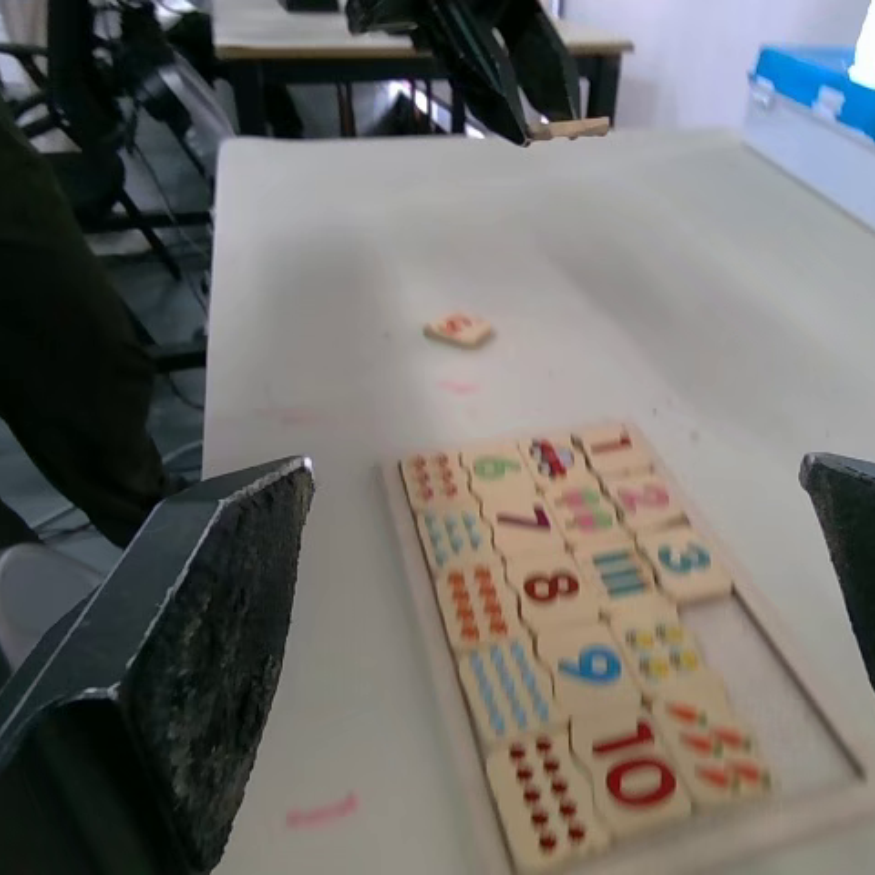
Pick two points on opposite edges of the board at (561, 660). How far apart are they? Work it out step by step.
Physical size: about 12.8 cm
Edges: (436, 692), (770, 607)
Size in pixels = sqrt((770 - 436)^2 + (692 - 607)^2) = 345 px
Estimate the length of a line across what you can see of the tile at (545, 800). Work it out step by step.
Physical size: about 2.8 cm
Edges: (500, 816), (589, 785)
Size in pixels = sqrt((589 - 500)^2 + (816 - 785)^2) = 94 px
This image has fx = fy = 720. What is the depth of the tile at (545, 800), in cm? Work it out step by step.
Distance = focal length * physical size / size in pixels = 720 * 2.8 / 94 = 21.4 cm
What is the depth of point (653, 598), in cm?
26.8
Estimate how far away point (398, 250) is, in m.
0.535
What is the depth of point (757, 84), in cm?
73.9
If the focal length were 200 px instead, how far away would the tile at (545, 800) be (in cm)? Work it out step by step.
Distance = focal length * physical size / size in pixels = 200 * 2.8 / 94 = 6.0 cm
